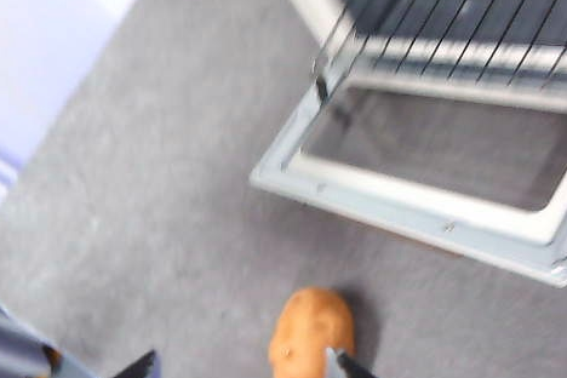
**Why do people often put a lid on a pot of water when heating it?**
A lid keeps heat in, so the water boils sooner.

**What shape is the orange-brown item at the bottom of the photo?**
Rounded and oblong

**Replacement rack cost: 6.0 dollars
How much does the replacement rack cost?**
The replacement rack costs 6.0 dollars.

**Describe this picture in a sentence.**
A blurry view looking down at a grey surface shows an orange-brown lump near the gripper and an open door with a window in it, beside some dark wire bars.

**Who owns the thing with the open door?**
The photo can't show who owns it.

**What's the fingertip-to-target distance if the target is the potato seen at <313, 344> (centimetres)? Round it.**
28 cm.

